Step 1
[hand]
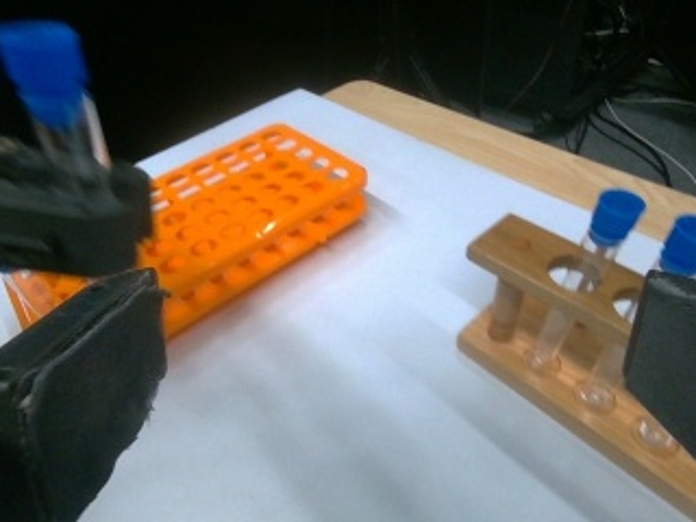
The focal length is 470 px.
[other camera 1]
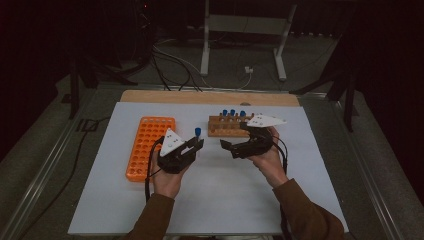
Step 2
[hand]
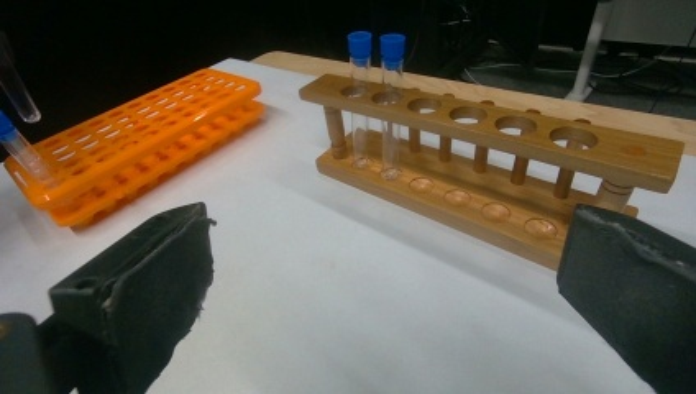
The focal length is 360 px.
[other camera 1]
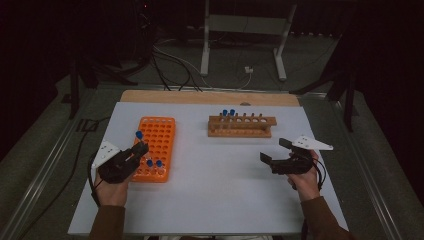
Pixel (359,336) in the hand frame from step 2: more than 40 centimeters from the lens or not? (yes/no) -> No
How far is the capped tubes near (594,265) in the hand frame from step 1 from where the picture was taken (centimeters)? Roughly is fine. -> ~20 centimeters
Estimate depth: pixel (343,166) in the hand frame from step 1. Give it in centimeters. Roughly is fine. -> ~36 centimeters
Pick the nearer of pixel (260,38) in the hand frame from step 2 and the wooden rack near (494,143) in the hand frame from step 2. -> The wooden rack near (494,143) in the hand frame from step 2
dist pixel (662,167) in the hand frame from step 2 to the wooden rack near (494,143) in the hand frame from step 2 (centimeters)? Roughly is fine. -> ~8 centimeters
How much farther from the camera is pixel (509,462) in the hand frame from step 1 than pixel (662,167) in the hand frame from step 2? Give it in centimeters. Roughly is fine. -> 7 centimeters
